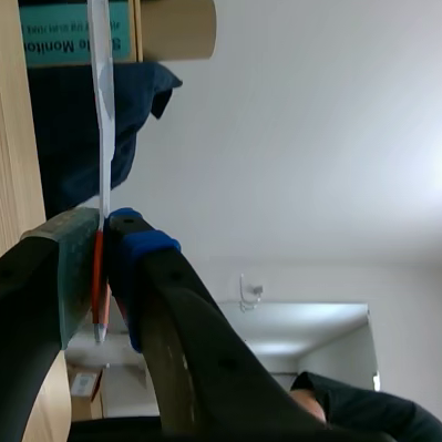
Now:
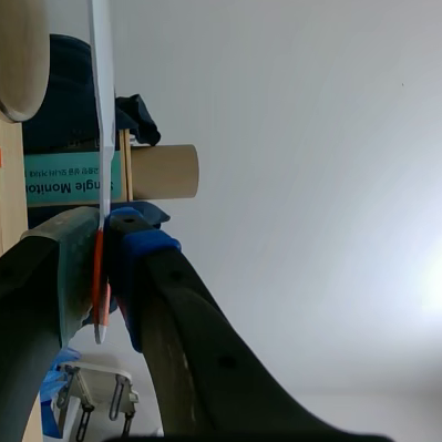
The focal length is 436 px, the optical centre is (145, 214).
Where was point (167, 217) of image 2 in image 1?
[179, 82]
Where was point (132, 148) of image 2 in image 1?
[141, 1]
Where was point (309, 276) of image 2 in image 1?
[319, 152]
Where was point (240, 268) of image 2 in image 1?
[249, 143]
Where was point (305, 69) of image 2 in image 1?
out of view
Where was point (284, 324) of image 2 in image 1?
[288, 199]
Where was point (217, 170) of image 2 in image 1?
[232, 33]
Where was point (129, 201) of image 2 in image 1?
[138, 64]
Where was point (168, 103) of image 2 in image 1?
out of view
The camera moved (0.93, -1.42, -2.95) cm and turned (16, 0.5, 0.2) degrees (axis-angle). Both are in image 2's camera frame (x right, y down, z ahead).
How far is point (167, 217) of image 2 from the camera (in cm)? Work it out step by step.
In image 1: (179, 82)
Lens distortion: small
With the camera's turn undone = (179, 82) rotated by (-16, -0.5, -0.2) degrees = (174, 208)
Disparity in y = 208 - 217 = -9 px, too small to triangulate
Depth ≈ 71.5 cm
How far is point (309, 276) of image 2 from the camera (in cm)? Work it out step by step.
In image 1: (319, 152)
Lens distortion: small
With the camera's turn undone = (319, 152) rotated by (-16, -0.5, -0.2) degrees = (314, 274)
Disparity in x = 314 - 309 = 5 px, too small to triangulate
Depth ≈ 148.6 cm
